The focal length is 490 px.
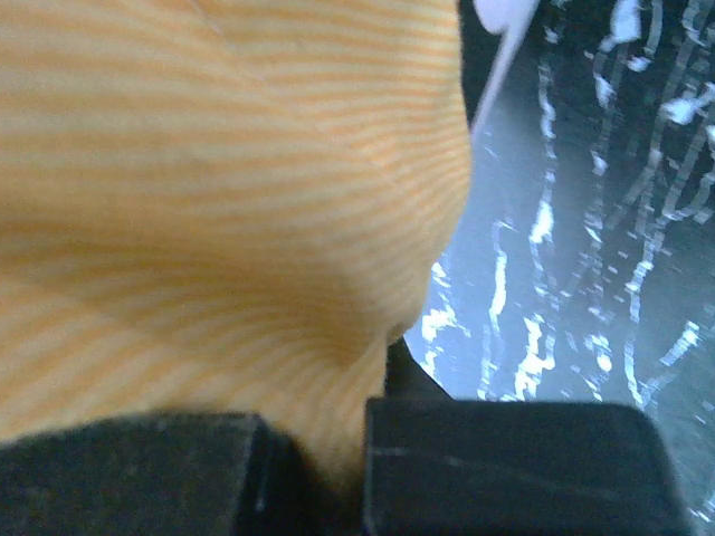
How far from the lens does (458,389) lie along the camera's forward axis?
413 mm

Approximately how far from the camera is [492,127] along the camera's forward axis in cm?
30.2

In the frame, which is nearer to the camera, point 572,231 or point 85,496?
point 85,496

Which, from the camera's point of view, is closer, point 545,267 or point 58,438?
point 58,438

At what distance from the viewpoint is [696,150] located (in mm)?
181

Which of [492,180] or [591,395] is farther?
[492,180]

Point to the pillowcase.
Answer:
(145,201)

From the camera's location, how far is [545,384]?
0.983ft

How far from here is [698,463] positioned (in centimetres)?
20.5

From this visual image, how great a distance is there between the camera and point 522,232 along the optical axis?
29.4 cm

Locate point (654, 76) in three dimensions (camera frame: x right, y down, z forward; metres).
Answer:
(0.124, -0.080, 0.193)

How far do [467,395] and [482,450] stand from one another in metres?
0.391

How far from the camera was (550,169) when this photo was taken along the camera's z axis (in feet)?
0.854

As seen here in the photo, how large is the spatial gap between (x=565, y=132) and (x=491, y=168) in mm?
70

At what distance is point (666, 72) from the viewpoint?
18.7 centimetres

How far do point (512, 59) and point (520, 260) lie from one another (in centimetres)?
12.0

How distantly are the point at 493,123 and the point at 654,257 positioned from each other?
0.445ft

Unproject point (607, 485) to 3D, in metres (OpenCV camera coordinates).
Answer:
(0.016, 0.014, 0.029)
